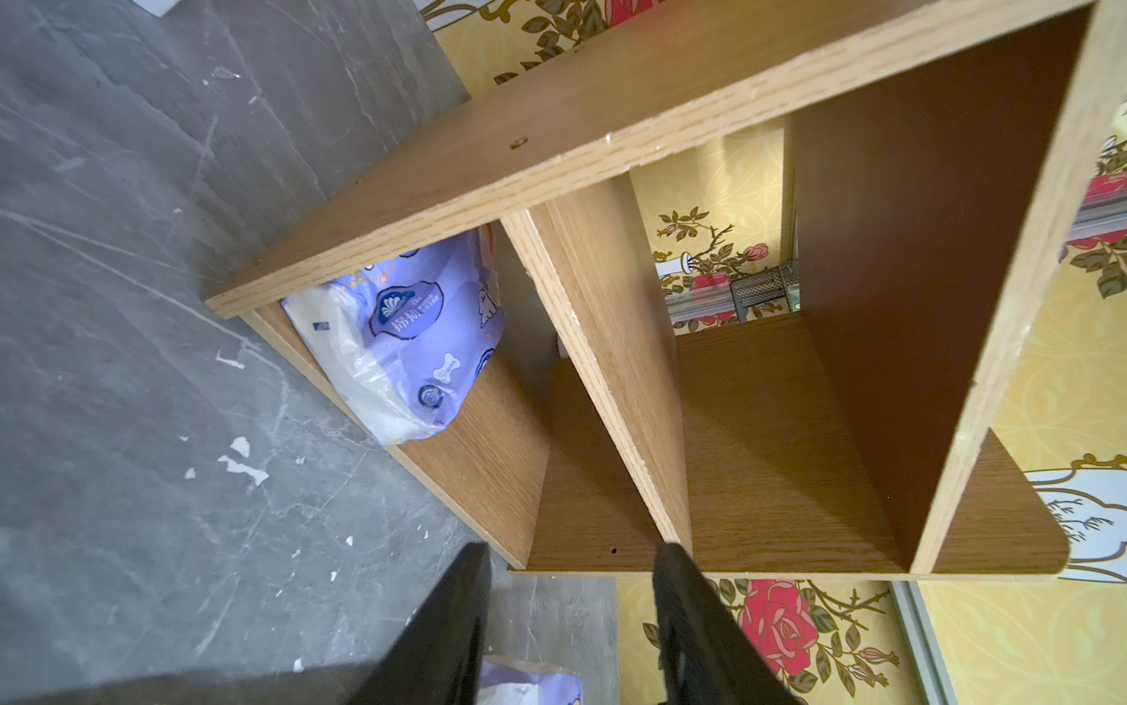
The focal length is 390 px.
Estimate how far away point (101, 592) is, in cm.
14.5
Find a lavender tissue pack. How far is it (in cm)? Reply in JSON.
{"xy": [414, 342], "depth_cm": 21.8}
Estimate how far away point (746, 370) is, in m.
0.42
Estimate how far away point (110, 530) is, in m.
0.15
